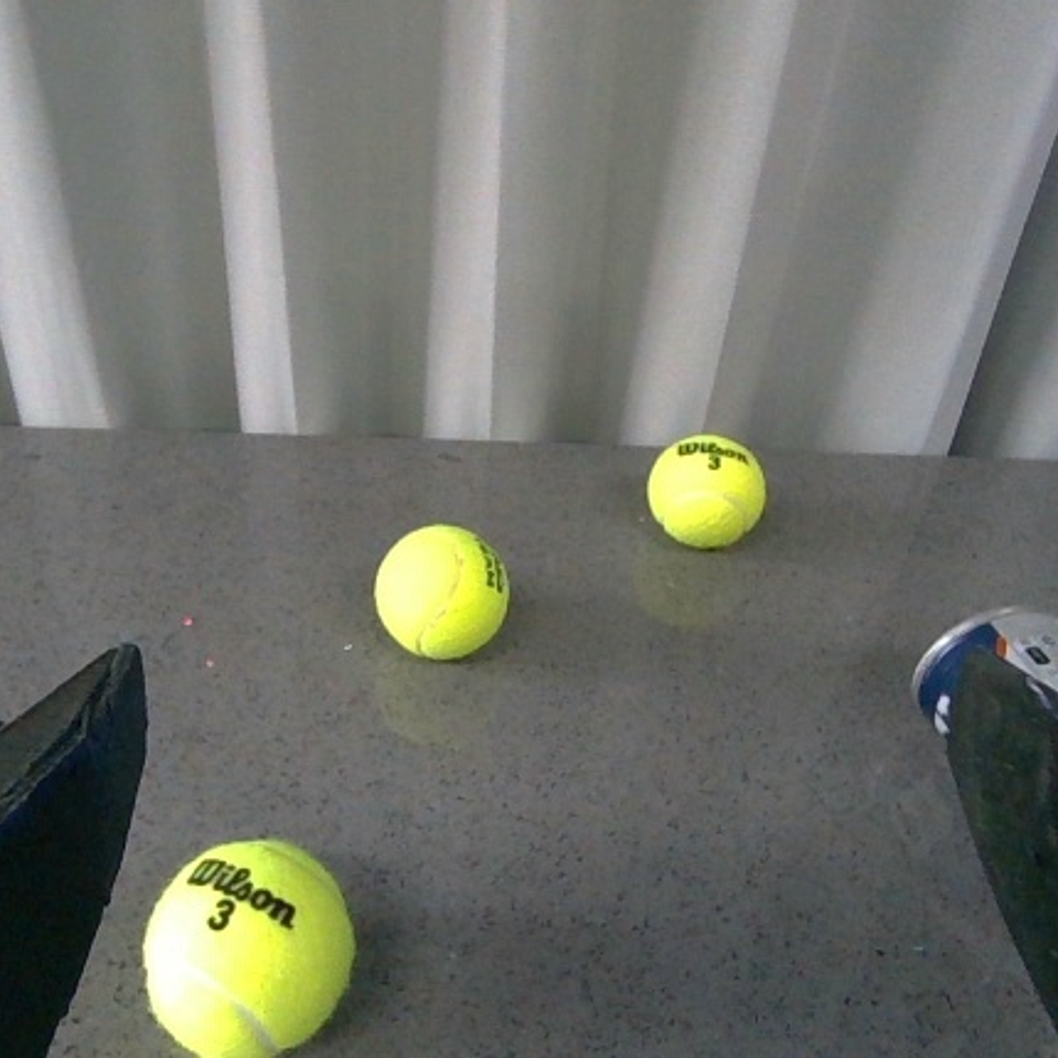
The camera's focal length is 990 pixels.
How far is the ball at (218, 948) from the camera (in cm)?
31.6
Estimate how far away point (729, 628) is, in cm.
54.5
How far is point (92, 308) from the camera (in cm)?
66.1
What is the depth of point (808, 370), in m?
0.705
